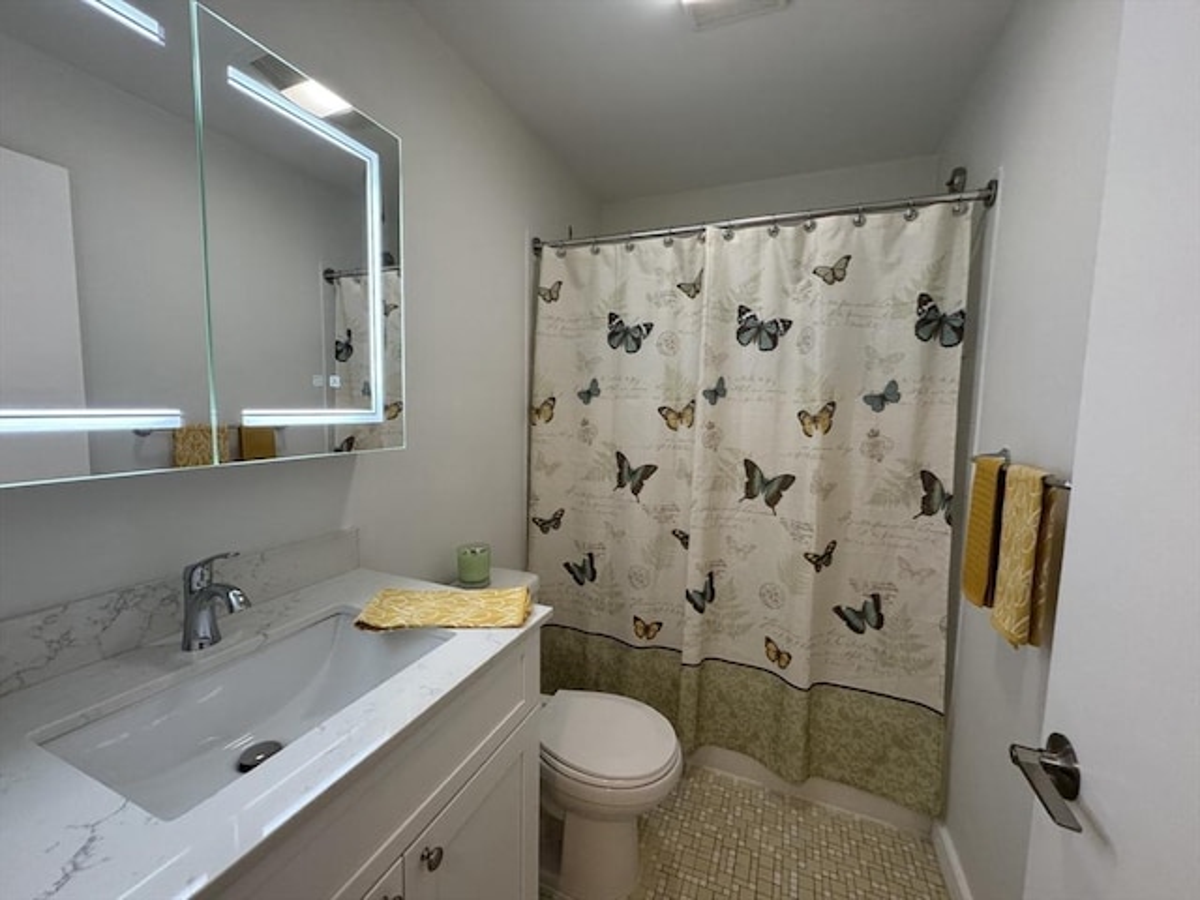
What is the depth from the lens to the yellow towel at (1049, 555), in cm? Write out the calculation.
Opposite edges: (1058, 484), (1039, 646)
True span across the view ≈ 32.0 cm
Apparent span = sqrt((1058 - 1039)^2 + (646 - 484)^2) = 163 px
Focal length ≈ 470 px
Depth = focal length * true span / apparent span = 470 * 32.0 / 163 = 92.3 cm
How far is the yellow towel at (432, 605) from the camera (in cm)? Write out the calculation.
Opposite edges: (361, 609), (532, 607)
True span across the view ≈ 37.6 cm
Apparent span = sqrt((532 - 361)^2 + (609 - 607)^2) = 171 px
Depth = focal length * true span / apparent span = 470 * 37.6 / 171 = 103.3 cm
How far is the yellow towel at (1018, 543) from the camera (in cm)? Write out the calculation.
Opposite edges: (1026, 464), (1008, 642)
True span across the view ≈ 36.2 cm
Apparent span = sqrt((1026 - 1008)^2 + (642 - 464)^2) = 179 px
Depth = focal length * true span / apparent span = 470 * 36.2 / 179 = 95.1 cm
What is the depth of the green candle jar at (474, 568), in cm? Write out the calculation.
Opposite edges: (474, 543), (474, 587)
True span across the view ≈ 14.0 cm
Apparent span = 587 - 543 = 44 px
Depth = focal length * true span / apparent span = 470 * 14.0 / 44 = 149.5 cm
